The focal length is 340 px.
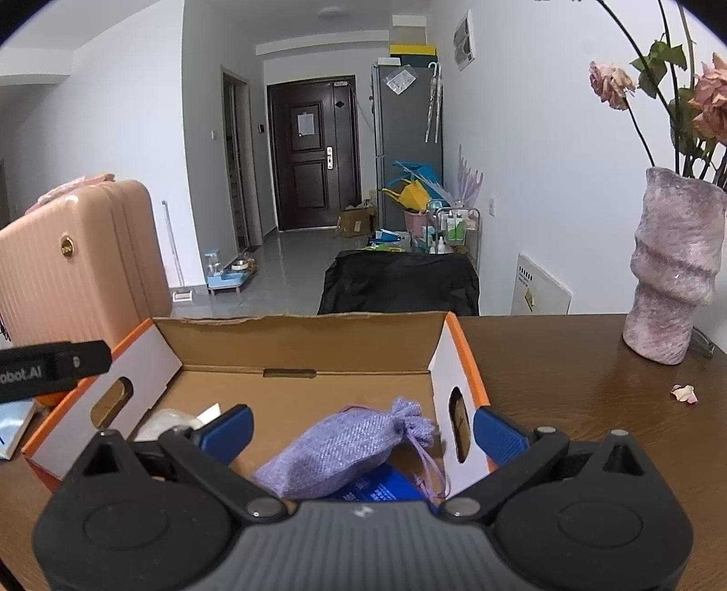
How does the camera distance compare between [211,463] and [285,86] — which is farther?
[285,86]

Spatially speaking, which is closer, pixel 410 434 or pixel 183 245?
pixel 410 434

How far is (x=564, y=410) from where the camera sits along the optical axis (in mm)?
278

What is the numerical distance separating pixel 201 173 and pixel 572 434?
2.96 meters

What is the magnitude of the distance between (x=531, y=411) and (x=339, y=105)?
4.59 metres

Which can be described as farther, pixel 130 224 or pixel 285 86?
pixel 285 86

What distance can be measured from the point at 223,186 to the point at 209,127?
0.62 metres

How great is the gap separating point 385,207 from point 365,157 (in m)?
1.86

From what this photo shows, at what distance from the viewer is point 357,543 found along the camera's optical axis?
4.7cm

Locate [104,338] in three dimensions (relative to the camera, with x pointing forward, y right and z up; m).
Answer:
(0.320, -0.315, -0.012)

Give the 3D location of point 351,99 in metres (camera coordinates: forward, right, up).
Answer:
(3.690, -0.171, 2.993)

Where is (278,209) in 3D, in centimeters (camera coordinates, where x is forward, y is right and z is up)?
(439.0, -119.5, 165.0)

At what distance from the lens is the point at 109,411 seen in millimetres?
249

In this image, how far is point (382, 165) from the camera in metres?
2.56

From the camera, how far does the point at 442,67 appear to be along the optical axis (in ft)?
6.72

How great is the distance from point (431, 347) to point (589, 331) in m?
0.26

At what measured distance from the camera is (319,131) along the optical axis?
389.8cm

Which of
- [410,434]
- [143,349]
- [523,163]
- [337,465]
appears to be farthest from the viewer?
[523,163]

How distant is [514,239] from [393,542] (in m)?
1.49

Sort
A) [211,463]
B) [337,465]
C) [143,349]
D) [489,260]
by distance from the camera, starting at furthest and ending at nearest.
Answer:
[489,260] → [143,349] → [337,465] → [211,463]

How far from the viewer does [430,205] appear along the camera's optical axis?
2031 mm

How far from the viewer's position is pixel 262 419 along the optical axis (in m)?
0.29

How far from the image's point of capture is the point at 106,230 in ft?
0.94
